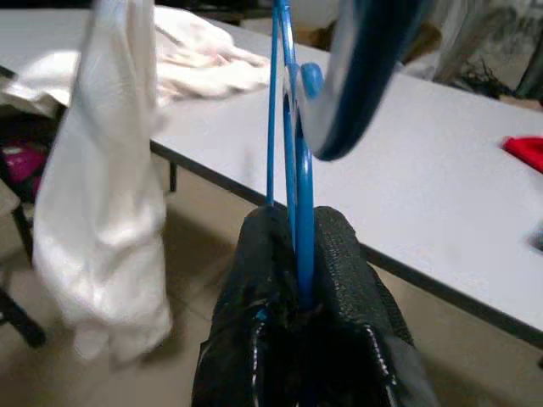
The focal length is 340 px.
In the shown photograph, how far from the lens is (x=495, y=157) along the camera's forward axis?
461 mm

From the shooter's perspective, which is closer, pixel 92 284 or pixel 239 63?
pixel 92 284

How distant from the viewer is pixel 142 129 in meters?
0.361

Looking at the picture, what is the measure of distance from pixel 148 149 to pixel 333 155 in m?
0.345

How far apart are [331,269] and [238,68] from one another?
50.8 centimetres

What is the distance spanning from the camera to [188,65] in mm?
501

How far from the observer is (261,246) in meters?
0.069

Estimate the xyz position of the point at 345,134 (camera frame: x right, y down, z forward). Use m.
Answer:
(0.014, -0.012, 0.065)

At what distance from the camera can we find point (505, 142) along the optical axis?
49.0 cm

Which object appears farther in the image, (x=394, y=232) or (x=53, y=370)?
(x=53, y=370)

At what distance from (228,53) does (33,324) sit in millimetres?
796

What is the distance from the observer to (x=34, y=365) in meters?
0.811

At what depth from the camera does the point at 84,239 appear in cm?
37.6

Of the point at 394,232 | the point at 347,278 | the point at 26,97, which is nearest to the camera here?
the point at 347,278

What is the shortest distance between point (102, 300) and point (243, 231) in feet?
1.283

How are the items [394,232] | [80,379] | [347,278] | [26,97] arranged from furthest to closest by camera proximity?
1. [80,379]
2. [26,97]
3. [394,232]
4. [347,278]

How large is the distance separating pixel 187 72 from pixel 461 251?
1.313ft

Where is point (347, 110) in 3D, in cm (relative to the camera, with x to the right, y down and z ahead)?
(1.4, -1.7, 6.4)

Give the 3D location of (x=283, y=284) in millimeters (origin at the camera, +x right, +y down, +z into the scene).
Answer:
(2, 15, 61)

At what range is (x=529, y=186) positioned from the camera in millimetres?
409

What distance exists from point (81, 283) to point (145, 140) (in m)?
0.178

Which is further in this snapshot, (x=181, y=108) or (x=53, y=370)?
(x=53, y=370)

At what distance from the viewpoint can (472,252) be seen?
0.294 meters
